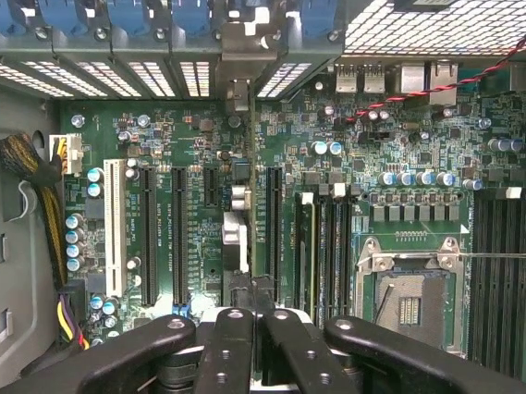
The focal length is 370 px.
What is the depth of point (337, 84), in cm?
22.4
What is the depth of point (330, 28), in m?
0.121
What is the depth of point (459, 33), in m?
0.171
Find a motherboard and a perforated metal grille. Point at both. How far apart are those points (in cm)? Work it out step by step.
Motherboard: pixel (358, 215), depth ≈ 24.5 cm
Perforated metal grille: pixel (483, 23), depth ≈ 15.6 cm
Difference in the image plane ≈ 9.6 cm
Depth difference = 24.5 − 15.6 = 8.9 cm
Total distance = √(difference in the image plane² + depth difference²) = √(9.6² + 8.9²) = 13.1 cm
